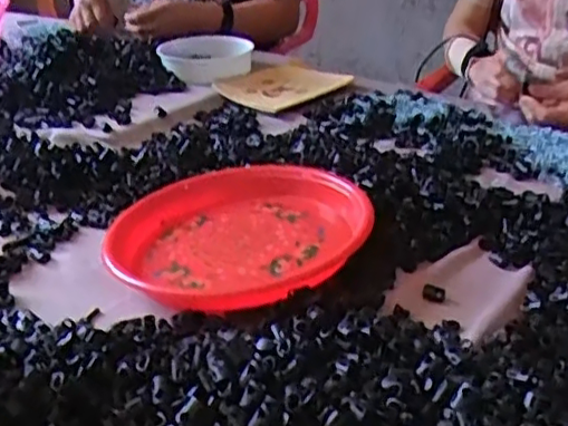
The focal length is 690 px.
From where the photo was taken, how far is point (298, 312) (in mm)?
560

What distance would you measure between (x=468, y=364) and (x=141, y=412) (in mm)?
234

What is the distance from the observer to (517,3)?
3.698 ft

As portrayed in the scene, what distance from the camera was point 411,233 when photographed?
0.685 meters

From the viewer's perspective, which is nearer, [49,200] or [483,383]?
[483,383]

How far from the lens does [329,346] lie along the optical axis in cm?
52.4

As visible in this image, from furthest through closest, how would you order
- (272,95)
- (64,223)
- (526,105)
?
(272,95) → (526,105) → (64,223)

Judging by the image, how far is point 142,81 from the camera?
3.696 ft

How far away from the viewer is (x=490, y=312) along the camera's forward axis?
59.3 centimetres

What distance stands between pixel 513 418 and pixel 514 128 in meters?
0.600

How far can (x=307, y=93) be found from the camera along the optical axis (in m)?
1.121

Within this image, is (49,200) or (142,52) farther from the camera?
(142,52)

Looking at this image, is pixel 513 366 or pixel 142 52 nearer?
pixel 513 366

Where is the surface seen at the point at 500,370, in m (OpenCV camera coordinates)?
(0.159, 0.116, 0.502)

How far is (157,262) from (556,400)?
1.243 feet

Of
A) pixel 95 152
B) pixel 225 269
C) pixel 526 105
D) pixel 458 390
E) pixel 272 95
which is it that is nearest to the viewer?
pixel 458 390

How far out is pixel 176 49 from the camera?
1.205 m

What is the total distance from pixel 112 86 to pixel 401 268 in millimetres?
635

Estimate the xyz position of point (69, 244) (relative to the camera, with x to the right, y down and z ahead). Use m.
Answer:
(-0.221, 0.033, 0.720)

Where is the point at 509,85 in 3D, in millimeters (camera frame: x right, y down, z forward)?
(325, -184, 984)

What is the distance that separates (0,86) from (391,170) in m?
0.625

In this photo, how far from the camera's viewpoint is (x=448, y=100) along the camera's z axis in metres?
1.085

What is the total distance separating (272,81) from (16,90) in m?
0.406
